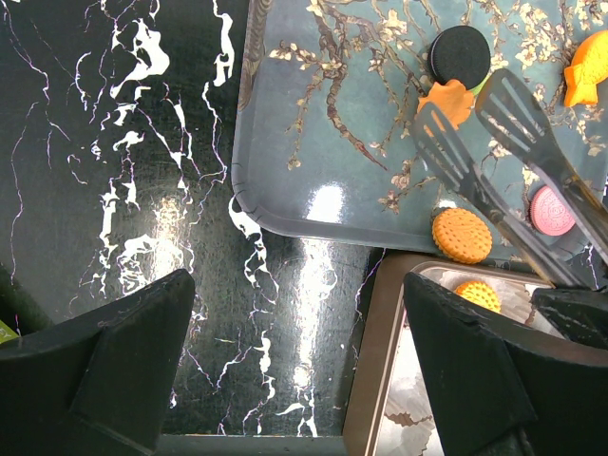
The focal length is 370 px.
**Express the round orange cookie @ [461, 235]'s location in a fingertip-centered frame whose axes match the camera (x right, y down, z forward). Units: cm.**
12.1, -1.6, 13.3

